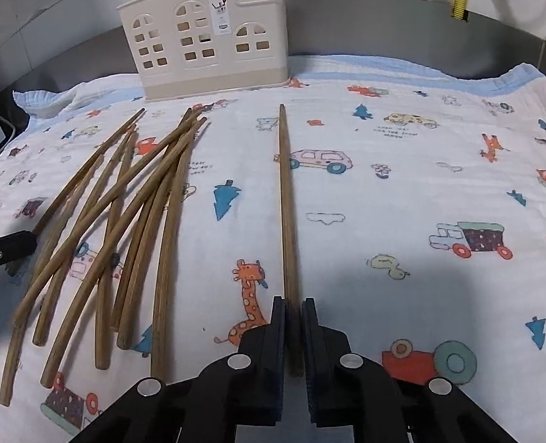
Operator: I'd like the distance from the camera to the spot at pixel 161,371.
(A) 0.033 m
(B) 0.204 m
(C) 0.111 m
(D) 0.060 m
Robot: (C)
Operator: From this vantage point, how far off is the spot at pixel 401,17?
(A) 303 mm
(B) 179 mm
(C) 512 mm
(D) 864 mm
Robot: (A)
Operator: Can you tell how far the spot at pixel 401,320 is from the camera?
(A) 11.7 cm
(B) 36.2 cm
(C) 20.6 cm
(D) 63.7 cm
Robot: (A)
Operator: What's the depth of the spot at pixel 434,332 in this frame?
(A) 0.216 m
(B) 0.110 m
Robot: (B)
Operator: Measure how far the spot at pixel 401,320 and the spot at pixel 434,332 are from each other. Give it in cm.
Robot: 1.7 cm
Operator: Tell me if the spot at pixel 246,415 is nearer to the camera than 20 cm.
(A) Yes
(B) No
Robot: (A)
